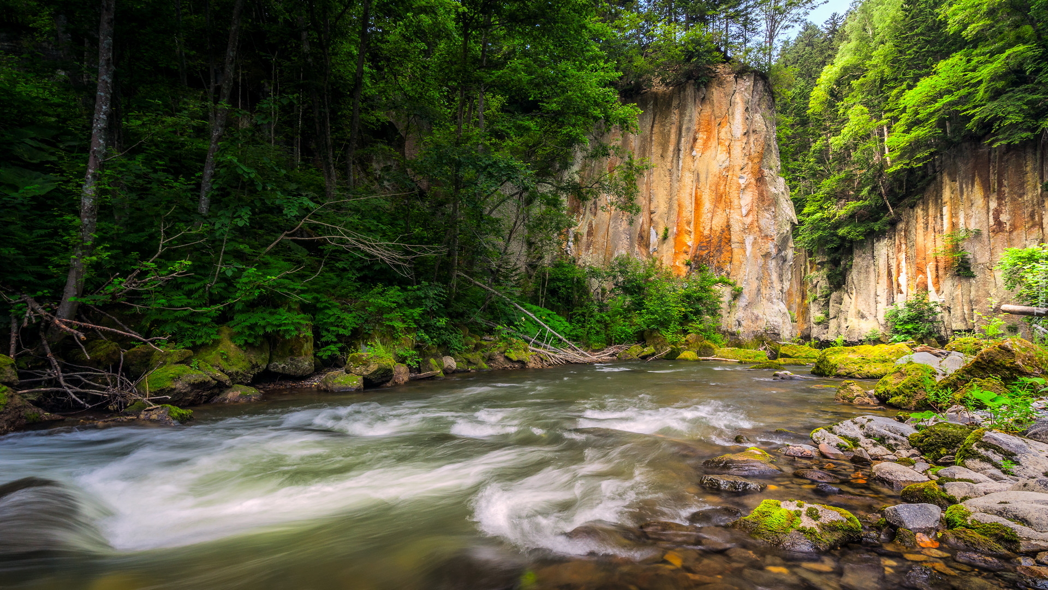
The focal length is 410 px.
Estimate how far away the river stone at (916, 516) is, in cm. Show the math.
Edges: (883, 515), (942, 515)
Physical size ≈ 39.8 cm
Apparent size = 942 - 883 = 59 px
Distance from the camera = focal length × physical size / apparent size = 410 × 39.8 / 59 = 276.6 cm
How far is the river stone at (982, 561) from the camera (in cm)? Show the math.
Edges: (954, 555), (1006, 568)
Physical size ≈ 30.6 cm
Apparent size = √((1006 - 954)² + (568 - 555)²) = 54 px
Distance from the camera = focal length × physical size / apparent size = 410 × 30.6 / 54 = 232.3 cm
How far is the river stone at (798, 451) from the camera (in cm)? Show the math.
Edges: (781, 448), (816, 452)
Physical size ≈ 38.8 cm
Apparent size = √((816 - 781)² + (452 - 448)²) = 35 px
Distance from the camera = focal length × physical size / apparent size = 410 × 38.8 / 35 = 454.5 cm
